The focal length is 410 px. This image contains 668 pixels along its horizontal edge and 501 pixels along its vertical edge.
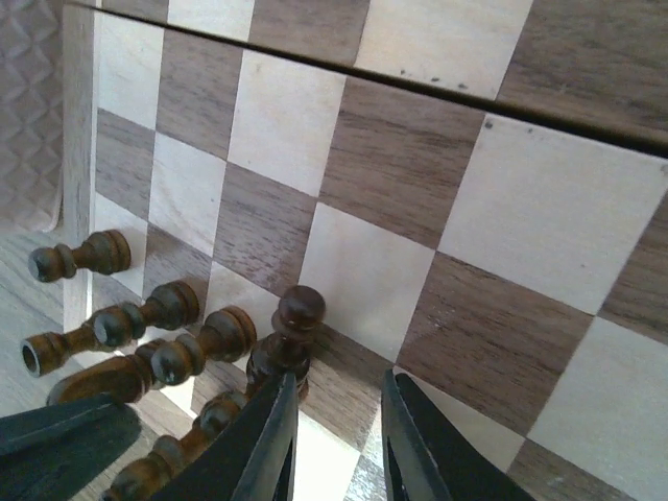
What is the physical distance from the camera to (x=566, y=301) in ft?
0.243

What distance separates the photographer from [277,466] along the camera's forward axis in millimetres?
73

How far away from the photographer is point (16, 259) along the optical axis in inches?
9.88

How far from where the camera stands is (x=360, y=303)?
3.83 inches

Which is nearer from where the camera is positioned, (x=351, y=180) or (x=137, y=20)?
(x=351, y=180)

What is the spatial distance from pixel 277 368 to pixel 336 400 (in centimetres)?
2.2

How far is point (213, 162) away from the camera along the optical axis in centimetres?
11.3

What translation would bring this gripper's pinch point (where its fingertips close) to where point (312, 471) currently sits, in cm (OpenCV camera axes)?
(-0.7, 3.0, 2.3)

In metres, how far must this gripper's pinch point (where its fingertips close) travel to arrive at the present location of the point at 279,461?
0.023

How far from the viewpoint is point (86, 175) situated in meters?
0.148

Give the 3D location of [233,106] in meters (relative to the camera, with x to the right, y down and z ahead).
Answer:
(-0.026, -0.037, 0.105)

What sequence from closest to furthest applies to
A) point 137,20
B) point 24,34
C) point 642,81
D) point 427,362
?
point 642,81, point 427,362, point 137,20, point 24,34

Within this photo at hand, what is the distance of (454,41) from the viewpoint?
0.075 metres

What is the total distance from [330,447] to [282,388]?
4.2 cm

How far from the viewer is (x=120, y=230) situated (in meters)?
0.143

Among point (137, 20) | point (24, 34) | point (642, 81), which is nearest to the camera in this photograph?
point (642, 81)

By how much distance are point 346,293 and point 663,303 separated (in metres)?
0.061

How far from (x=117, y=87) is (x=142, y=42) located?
0.061 ft

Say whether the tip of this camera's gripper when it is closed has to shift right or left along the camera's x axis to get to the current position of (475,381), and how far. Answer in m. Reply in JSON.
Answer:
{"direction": "right", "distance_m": 0.029}

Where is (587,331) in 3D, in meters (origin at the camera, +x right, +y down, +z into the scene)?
(0.046, 0.015, 0.073)

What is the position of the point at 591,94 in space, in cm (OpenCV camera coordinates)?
(4.2, -2.6, 6.6)

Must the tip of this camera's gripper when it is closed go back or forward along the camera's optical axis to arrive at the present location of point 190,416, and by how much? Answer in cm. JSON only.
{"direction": "forward", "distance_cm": 4.9}

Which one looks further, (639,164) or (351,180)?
(351,180)

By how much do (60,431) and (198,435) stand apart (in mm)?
44

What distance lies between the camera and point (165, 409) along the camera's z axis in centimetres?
15.2
